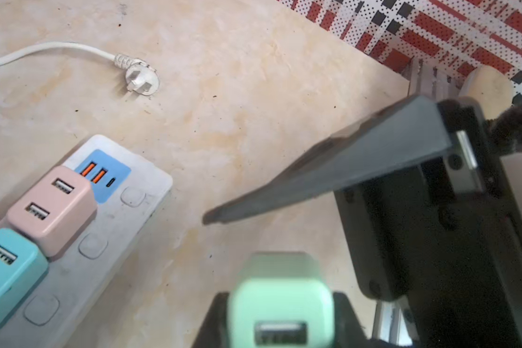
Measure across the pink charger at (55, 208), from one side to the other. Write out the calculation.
Physical size ≈ 3.9 cm
Opposite edges: (32, 186), (79, 230)
Apparent size = √((79 − 32)² + (230 − 186)²) = 64 px
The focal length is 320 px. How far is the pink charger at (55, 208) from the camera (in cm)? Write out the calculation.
Depth = focal length × physical size / apparent size = 320 × 3.9 / 64 = 19.5 cm
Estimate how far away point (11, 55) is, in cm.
30.6
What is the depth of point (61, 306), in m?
0.20
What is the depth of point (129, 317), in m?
0.23
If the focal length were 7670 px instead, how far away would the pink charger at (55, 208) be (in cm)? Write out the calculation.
Depth = focal length × physical size / apparent size = 7670 × 3.9 / 64 = 467.4 cm
